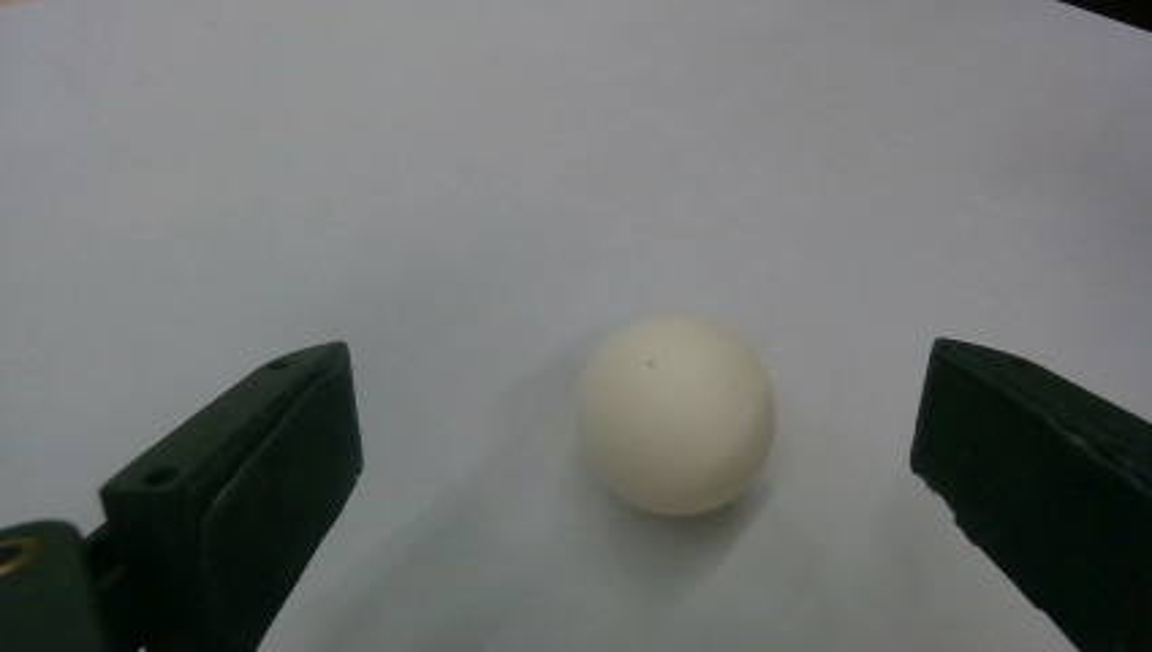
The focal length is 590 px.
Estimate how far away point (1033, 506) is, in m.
0.063
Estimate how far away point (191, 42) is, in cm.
22.9
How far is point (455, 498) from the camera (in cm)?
12.6
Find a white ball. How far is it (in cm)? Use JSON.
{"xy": [677, 406], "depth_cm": 10.3}
